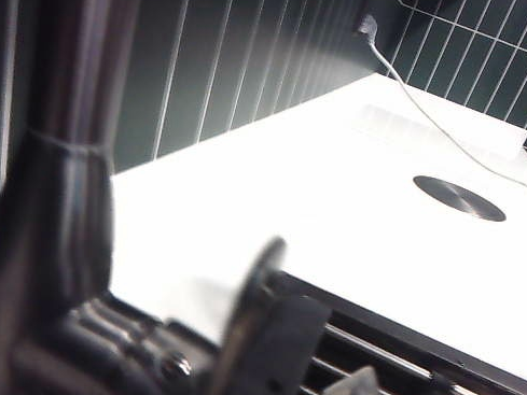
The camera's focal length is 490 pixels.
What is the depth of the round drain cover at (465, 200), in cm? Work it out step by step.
Physical span ~ 16.4 cm
Opposite edges: (414, 178), (505, 217)
Span in the image = sqrt((505 - 414)**2 + (217 - 178)**2) = 99 px
Depth = focal length * physical span / span in the image = 490 * 16.4 / 99 = 81.2 cm
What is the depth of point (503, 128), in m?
1.61
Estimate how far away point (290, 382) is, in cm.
28.9
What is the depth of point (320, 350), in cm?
38.1
